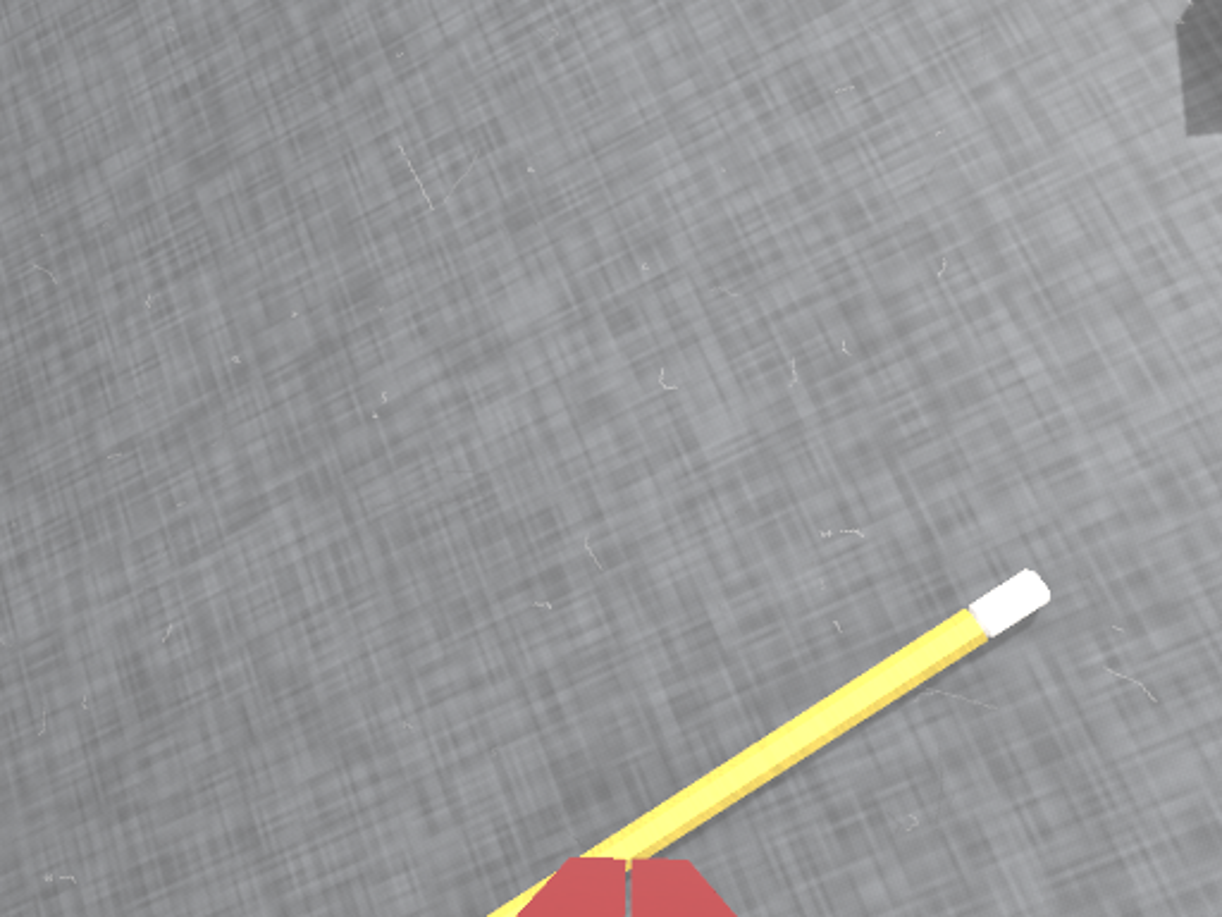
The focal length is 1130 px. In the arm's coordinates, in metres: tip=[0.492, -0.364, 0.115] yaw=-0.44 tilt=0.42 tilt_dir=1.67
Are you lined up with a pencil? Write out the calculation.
Pencil: at (817, 724)
Going straight down, the gripper lands at: (750, 798)
Offset right in the picture ≈ 0.014 m
Offset up in the picture ≈ 0.015 m
Picture right, in the arm's axes = (cos(yaw), sin(yaw)) = (cos(-0.44), sin(-0.44)) = (0.905, -0.426)
Picture up, in the arm's axes = (-sin(yaw), cos(yaw)) = (0.426, 0.905)
Move = offset right × picture right + offset up × picture up = 0.014 × (0.905, -0.426) + 0.015 × (0.426, 0.905) = (0.019, 0.008) m
Goal = tip + move = (0.492, -0.364) + (0.019, 0.008) = (0.511, -0.356) m
Length of the move = √(0.019² + 0.008²) = 0.021 m
Lined up (within 0.02 m)? 0.021 ≥ 0.02, so no
